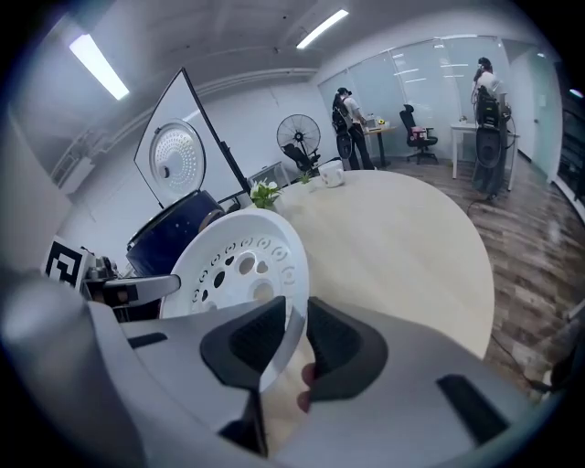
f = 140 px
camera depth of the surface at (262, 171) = 2663 mm
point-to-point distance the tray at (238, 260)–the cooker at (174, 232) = 166 mm
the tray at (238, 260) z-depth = 169 mm
